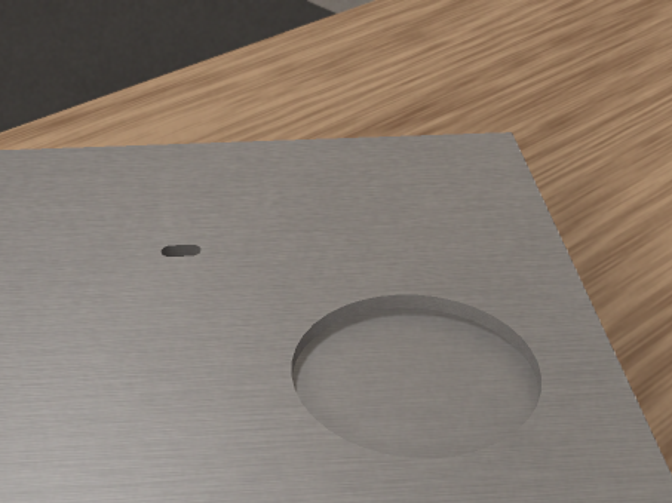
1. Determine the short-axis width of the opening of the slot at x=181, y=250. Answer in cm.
About 0.5 cm
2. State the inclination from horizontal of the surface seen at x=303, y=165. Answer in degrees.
About 0°
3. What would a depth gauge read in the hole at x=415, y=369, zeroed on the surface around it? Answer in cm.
About 0.4 cm
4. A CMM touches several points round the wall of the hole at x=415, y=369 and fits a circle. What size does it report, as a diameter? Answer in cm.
About 5.0 cm
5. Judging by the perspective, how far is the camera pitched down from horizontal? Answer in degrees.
About 35°
